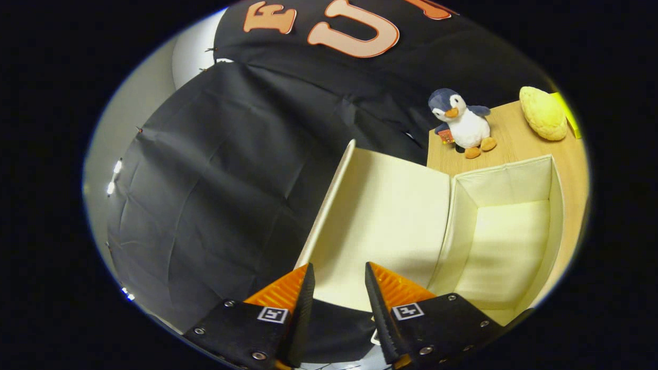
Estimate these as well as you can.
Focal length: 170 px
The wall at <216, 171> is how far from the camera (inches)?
22.8 in
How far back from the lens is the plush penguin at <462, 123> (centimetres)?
31.8 cm
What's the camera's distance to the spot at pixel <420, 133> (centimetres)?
79.4 cm
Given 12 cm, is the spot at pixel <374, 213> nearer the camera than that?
no
